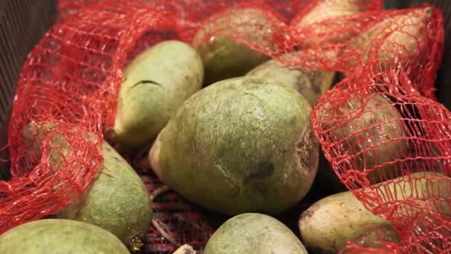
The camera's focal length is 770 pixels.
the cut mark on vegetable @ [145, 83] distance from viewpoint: 0.690 m
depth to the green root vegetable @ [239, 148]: 0.591 m
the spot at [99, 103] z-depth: 0.666 m
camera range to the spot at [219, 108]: 0.605 m
